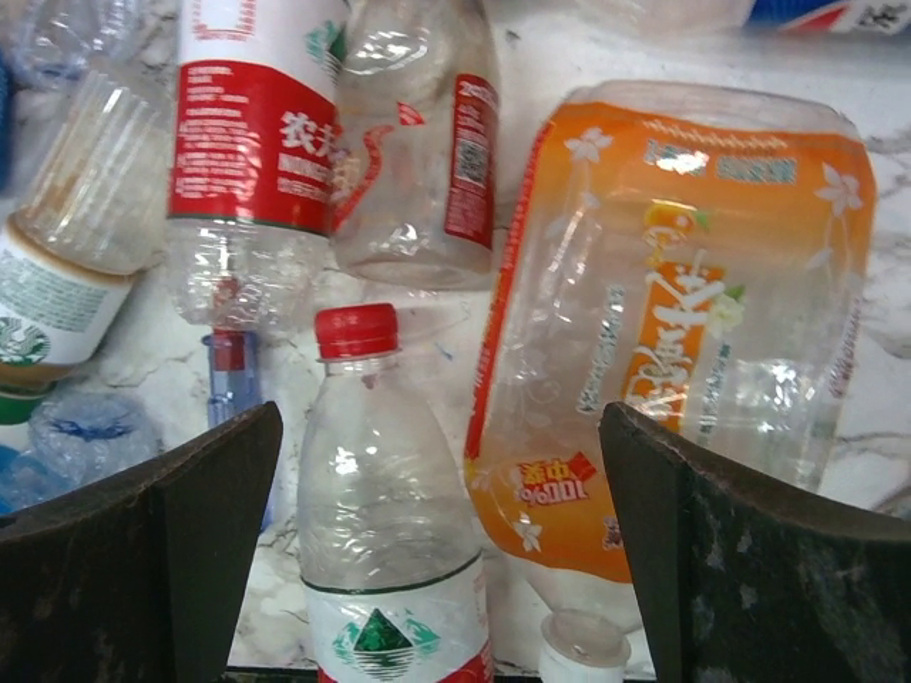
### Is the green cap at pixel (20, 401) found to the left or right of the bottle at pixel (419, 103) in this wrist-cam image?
Left.

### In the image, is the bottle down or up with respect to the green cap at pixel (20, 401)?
Up.

